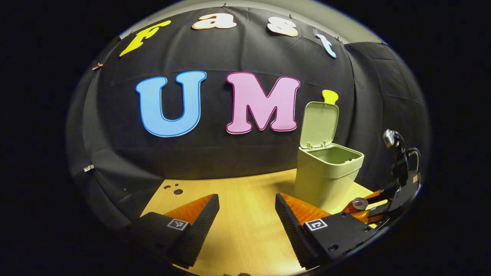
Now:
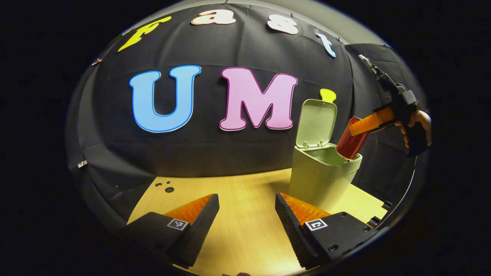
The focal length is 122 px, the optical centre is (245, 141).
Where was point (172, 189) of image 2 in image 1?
[181, 191]
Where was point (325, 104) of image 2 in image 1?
[327, 105]
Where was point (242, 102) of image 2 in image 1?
[247, 106]
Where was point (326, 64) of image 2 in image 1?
[327, 65]
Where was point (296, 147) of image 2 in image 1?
[300, 148]
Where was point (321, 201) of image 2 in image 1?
[324, 200]
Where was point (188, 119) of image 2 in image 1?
[196, 123]
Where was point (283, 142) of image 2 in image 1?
[288, 143]
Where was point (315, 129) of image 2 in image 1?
[318, 130]
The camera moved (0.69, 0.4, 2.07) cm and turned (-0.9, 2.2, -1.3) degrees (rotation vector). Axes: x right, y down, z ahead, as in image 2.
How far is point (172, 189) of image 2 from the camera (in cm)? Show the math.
Match in image 1: (181, 191)
Lens distortion: too large to triangulate
Depth by eye ≈ 51.4 cm
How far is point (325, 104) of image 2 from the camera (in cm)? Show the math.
Match in image 1: (327, 105)
Lens distortion: too large to triangulate
Depth by eye ≈ 38.6 cm
